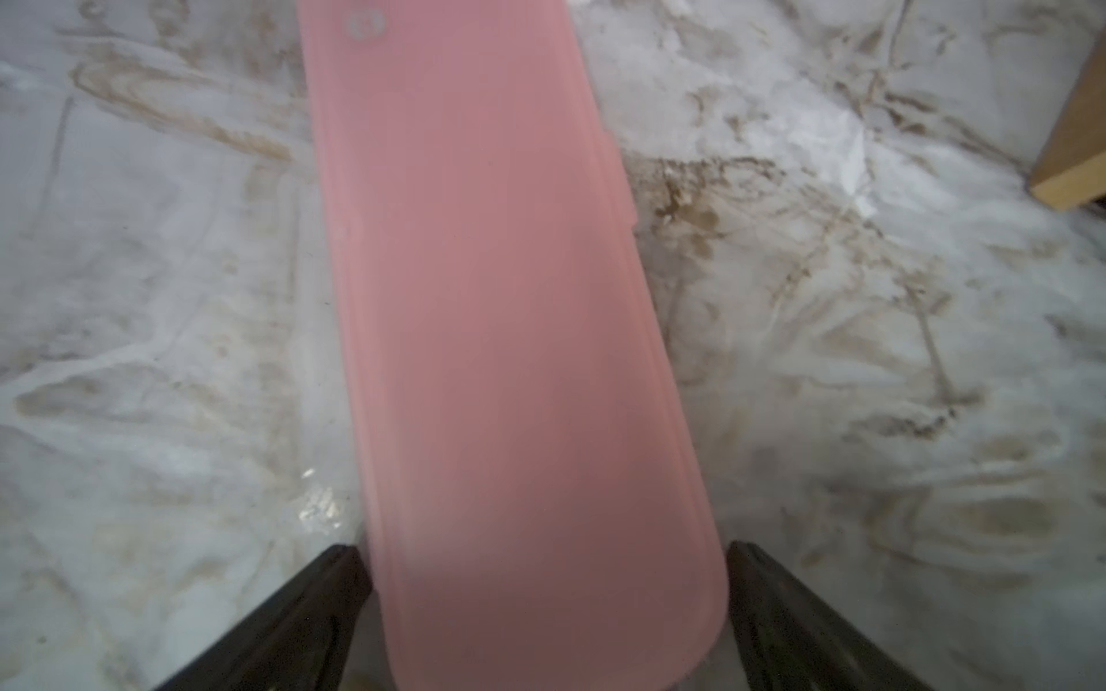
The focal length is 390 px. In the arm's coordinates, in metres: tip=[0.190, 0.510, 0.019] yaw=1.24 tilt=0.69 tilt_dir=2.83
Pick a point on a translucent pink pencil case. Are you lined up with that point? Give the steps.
Translucent pink pencil case: at (510, 328)
Going straight down, the gripper lands at: (547, 562)
Error right in the picture ~ -0.011 m
Error up in the picture ~ 0.057 m
Picture right, in the arm's axes = (cos(yaw), sin(yaw)) = (cos(1.24), sin(1.24)) = (0.325, 0.946)
Picture up, in the arm's axes = (-sin(yaw), cos(yaw)) = (-0.946, 0.325)
Move = error right * picture right + error up * picture up = -0.011 * (0.325, 0.946) + 0.057 * (-0.946, 0.325) = (-0.057, 0.008) m
Target = tip + move = (0.190, 0.510) + (-0.057, 0.008) = (0.133, 0.518) m
Distance to move = sqrt((-0.057)**2 + 0.008**2) = 0.058 m
Lined up (within 0.02 m)? 0.058 >= 0.02, so no
